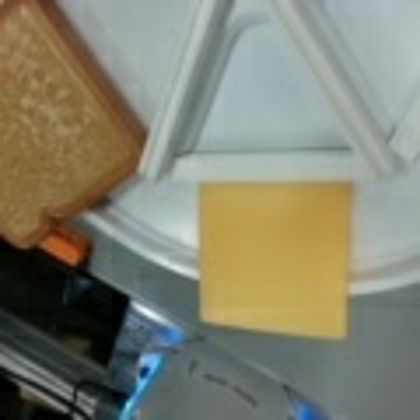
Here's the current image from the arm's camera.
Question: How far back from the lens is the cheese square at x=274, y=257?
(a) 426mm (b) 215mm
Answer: b

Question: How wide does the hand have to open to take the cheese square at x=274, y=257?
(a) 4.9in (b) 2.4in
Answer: b

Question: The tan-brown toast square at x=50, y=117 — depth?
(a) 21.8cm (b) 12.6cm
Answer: a

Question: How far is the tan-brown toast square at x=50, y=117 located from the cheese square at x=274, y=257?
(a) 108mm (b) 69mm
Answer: a

